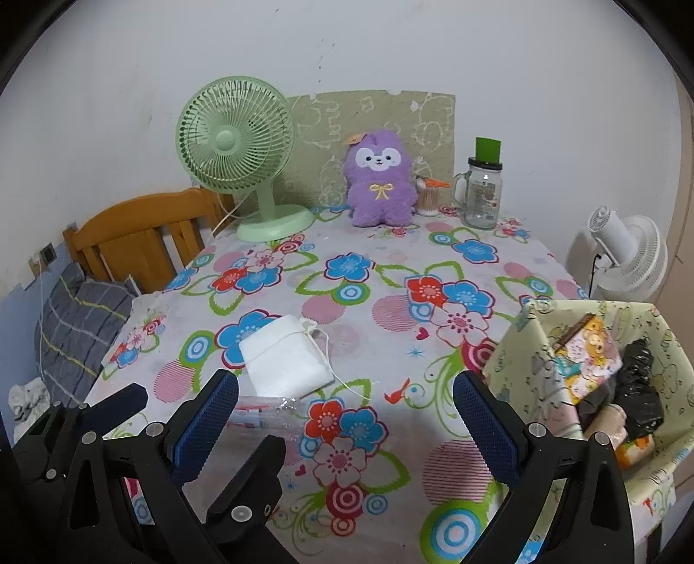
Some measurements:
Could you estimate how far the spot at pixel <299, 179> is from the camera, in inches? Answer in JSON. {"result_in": 23.6}
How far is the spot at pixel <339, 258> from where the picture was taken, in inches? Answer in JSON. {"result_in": 16.4}
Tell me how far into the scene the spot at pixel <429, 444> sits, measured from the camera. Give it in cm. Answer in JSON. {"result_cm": 18.1}
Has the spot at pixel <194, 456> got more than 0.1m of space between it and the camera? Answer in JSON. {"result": false}
